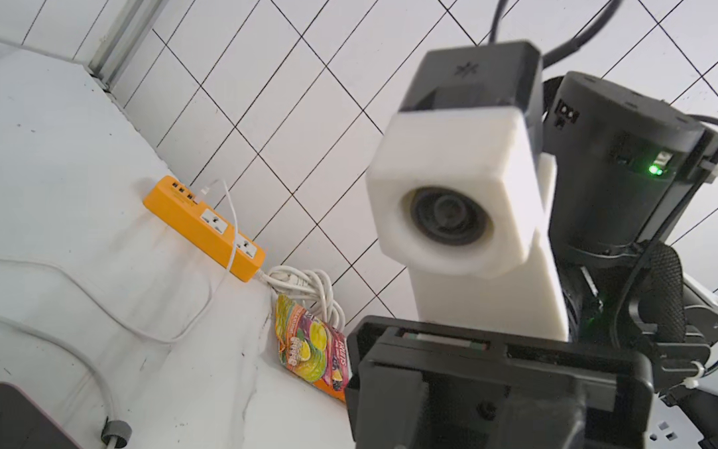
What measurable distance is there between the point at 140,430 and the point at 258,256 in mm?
298

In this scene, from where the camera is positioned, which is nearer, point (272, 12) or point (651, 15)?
point (651, 15)

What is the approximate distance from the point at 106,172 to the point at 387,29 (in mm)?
410

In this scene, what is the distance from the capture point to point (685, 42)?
1.834 feet

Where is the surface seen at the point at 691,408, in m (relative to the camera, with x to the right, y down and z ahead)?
(0.275, 0.142, 0.336)

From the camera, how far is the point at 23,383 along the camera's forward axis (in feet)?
1.06

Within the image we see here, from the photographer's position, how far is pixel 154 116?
2.541 feet

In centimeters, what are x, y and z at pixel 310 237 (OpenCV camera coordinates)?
(-7.4, 2.4, 72.8)

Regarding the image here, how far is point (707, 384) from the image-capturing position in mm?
286

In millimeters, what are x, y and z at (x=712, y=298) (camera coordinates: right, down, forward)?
(244, 48, 289)

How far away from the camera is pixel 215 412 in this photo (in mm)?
425

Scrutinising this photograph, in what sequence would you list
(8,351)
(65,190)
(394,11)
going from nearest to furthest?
(8,351), (65,190), (394,11)

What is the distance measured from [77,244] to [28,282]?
74 mm

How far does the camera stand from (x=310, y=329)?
0.60 meters

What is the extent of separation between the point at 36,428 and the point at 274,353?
11.18 inches

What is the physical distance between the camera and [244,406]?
45.7 centimetres

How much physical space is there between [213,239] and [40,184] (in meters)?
0.18

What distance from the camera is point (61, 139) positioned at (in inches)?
21.77

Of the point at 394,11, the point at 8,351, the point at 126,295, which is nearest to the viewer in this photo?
the point at 8,351

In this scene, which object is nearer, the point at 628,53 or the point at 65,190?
the point at 65,190

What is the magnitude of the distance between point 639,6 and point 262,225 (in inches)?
23.22

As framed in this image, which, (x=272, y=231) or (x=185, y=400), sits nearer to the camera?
(x=185, y=400)

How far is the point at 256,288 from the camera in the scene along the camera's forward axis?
0.63 metres
